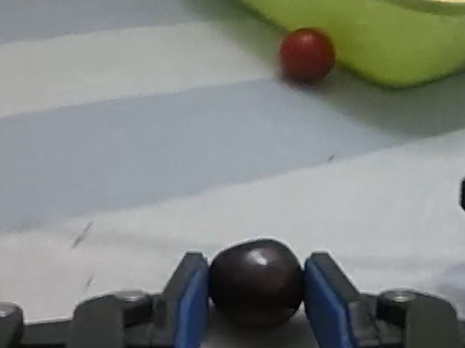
Prompt: If I add a logo on one half, which half keeps it off the red fruit at (306, 54), right or left?
Response: left

Prompt: Suppose a radar at the camera lens pinged once. Would the echo off the red fruit at (306, 54) arrive before the echo off the small dark purple fruit at (255, 283)?
Response: no

